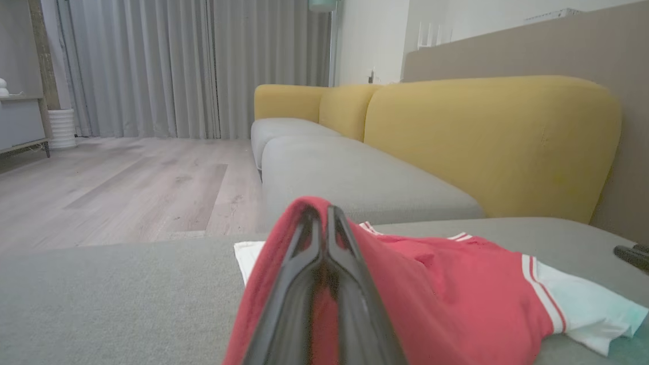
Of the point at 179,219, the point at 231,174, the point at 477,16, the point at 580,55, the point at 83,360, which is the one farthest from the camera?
the point at 231,174

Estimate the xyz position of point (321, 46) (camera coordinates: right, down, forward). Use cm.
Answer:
(-3.0, -169.7, 355.5)

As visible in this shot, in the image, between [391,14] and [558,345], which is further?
[391,14]

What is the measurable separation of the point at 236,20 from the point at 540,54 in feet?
10.600

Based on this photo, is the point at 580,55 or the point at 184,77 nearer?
the point at 580,55

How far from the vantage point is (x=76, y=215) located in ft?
4.130

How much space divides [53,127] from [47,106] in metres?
0.231

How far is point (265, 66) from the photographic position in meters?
3.439

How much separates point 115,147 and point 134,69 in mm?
997

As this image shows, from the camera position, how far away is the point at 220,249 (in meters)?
0.385

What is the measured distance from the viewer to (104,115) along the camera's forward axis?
315.9 centimetres

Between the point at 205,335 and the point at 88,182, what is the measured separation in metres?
2.014

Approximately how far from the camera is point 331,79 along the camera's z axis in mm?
3603

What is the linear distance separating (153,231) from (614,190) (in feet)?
5.235

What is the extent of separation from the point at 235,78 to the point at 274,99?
37.44 inches

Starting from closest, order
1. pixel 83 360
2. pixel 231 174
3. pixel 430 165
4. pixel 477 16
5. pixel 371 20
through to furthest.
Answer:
pixel 83 360, pixel 430 165, pixel 477 16, pixel 231 174, pixel 371 20

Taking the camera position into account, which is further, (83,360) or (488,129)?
(488,129)

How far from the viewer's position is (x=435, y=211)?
70.3cm

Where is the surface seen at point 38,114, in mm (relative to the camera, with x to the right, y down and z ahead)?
(-2275, -551, 2124)

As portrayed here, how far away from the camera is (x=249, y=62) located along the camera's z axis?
11.083 feet

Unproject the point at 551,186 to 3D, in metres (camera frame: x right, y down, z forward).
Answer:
(0.594, 0.011, 0.717)

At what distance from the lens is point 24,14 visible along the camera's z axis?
7.273ft

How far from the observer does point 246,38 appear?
330.6cm
